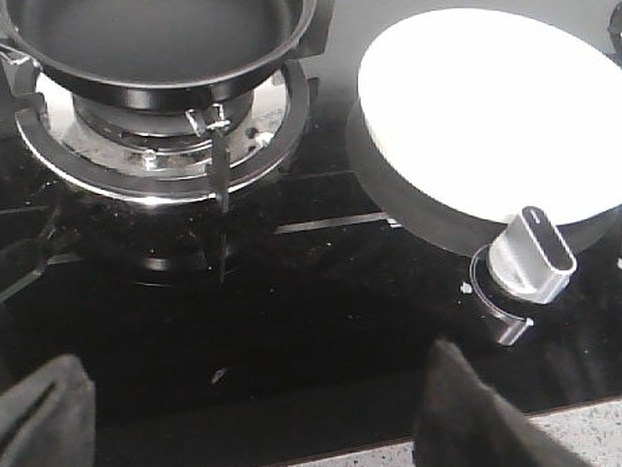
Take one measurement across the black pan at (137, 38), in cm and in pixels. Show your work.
True size: about 13.5 cm
Edges: (10, 39), (300, 39)
Size in pixels = 300 - 10 = 290 px
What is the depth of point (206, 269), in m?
0.348
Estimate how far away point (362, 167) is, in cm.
40.3
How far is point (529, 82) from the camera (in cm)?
46.4
